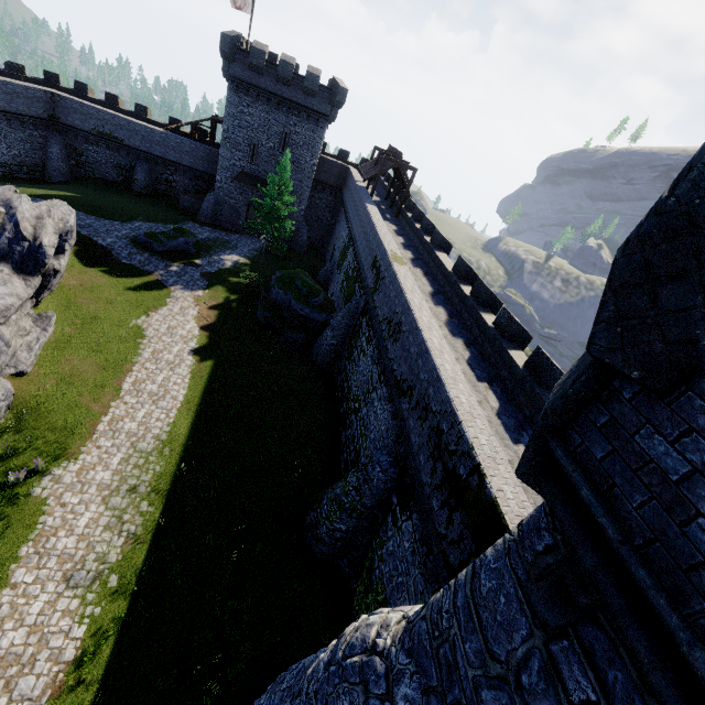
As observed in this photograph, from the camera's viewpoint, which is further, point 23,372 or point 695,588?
point 23,372

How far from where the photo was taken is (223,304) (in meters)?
28.2

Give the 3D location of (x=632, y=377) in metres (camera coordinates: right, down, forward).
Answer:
(1.88, 0.17, 2.36)

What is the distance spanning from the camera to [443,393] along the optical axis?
10.6 m

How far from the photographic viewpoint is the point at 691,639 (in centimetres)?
188

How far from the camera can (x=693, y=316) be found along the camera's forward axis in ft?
6.88

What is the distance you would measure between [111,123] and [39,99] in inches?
242

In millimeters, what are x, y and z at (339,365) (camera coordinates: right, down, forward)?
(-919, 919, 25562)

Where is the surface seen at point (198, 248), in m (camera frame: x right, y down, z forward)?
(-14.86, -10.07, 34.09)

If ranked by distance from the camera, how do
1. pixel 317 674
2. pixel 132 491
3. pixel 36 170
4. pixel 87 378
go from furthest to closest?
1. pixel 36 170
2. pixel 87 378
3. pixel 132 491
4. pixel 317 674

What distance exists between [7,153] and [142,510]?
142 feet

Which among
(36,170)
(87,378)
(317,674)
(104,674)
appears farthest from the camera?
(36,170)

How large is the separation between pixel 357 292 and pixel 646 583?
24136 millimetres

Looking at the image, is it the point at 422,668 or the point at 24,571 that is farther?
the point at 24,571

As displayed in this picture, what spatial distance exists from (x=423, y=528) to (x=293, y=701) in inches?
193

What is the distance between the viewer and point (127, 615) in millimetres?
11734

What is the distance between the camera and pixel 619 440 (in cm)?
250

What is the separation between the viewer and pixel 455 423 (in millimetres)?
9680

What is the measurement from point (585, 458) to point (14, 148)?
176 feet

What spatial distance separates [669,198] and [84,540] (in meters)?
17.8

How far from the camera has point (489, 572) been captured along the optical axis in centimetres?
399

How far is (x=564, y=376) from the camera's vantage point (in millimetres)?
3453

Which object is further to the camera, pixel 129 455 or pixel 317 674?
pixel 129 455
